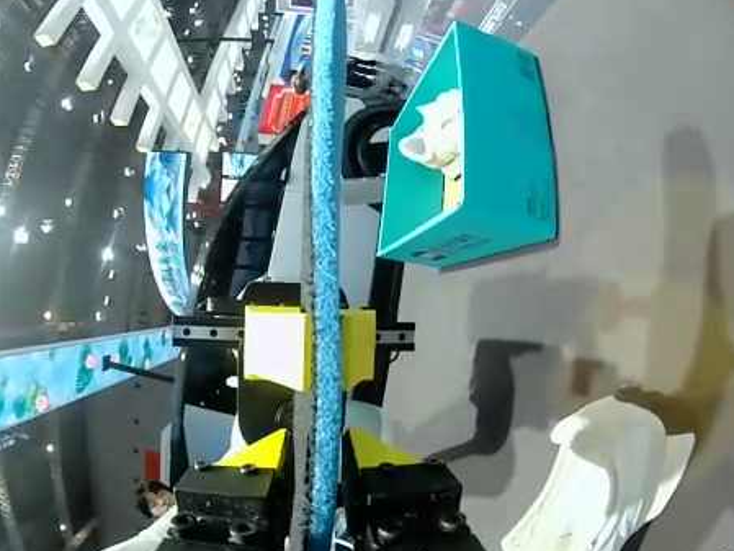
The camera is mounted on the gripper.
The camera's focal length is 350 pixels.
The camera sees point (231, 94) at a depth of 21.6 ft.
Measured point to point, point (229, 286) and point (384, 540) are 9.4 ft apart.
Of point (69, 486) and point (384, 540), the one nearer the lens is point (384, 540).
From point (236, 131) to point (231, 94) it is 3.3 ft.
